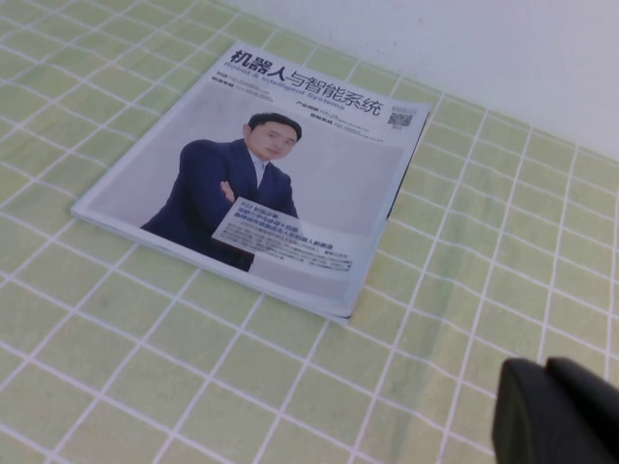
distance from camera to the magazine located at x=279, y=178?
48.9 cm.
